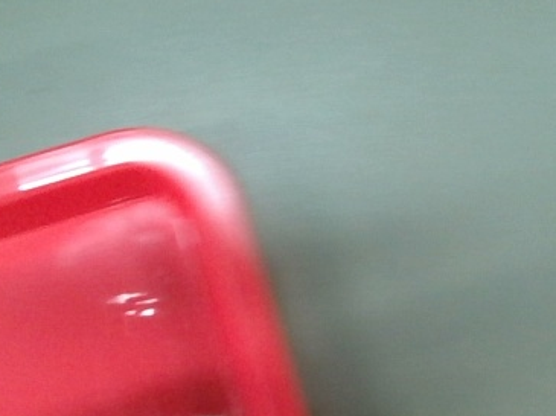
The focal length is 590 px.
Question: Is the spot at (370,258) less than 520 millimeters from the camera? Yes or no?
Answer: Yes.

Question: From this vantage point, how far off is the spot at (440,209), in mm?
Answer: 256 millimeters.

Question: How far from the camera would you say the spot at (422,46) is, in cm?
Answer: 25.6 centimeters.

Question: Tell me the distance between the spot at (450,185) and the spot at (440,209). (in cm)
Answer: 1.1 centimeters.

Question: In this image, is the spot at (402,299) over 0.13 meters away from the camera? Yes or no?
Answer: Yes.

